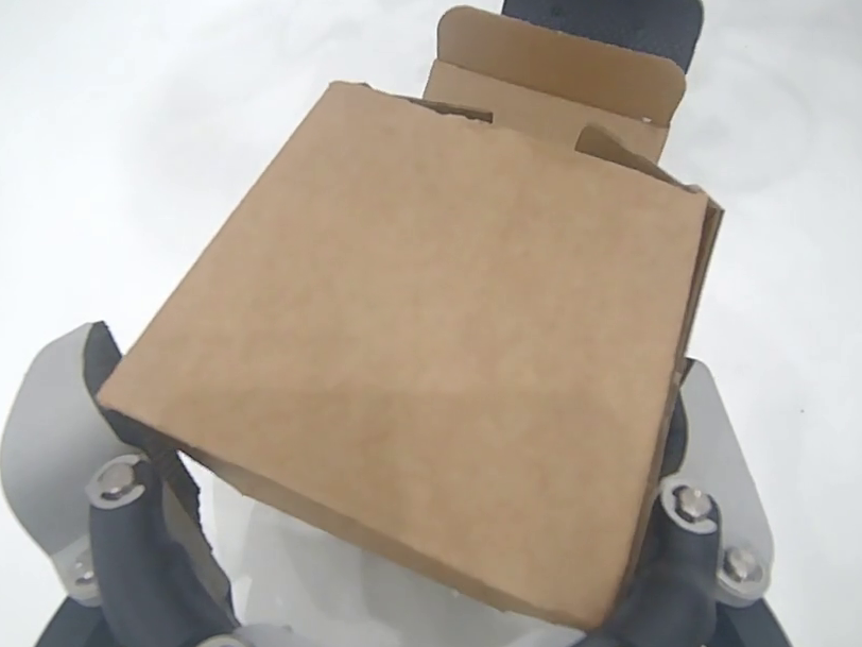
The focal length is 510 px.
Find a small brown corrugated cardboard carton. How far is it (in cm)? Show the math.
Position in the image: (430, 339)
Edges: (254, 187), (677, 377)
Size in the image = sqrt((677 - 254)^2 + (377 - 187)^2) = 464 px
Real size ≈ 8.5 cm
Distance from the camera = focal length * real size / size in the image = 510 * 8.5 / 464 = 9.3 cm
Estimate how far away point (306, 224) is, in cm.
9.6
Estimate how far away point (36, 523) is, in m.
0.080
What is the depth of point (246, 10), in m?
0.238
